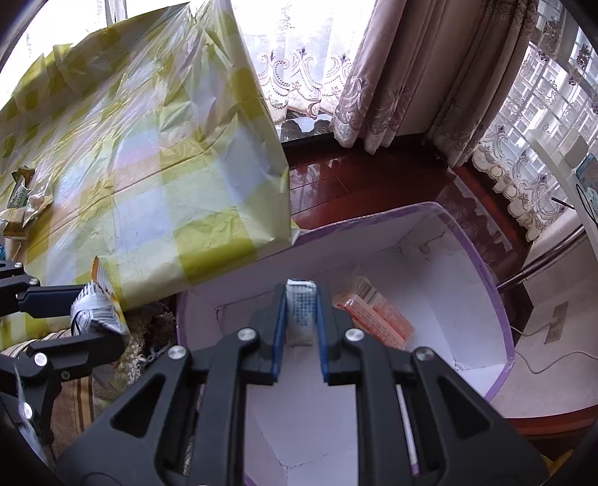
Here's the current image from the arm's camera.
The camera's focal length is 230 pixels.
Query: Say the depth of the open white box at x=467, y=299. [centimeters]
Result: Roughly 23.6 cm
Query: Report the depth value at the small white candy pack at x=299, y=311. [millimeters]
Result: Roughly 109 mm
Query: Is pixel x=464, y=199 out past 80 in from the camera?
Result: No
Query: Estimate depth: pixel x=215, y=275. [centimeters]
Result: Roughly 16.1 cm
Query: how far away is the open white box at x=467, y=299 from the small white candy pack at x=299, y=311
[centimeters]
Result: Roughly 25.7 cm
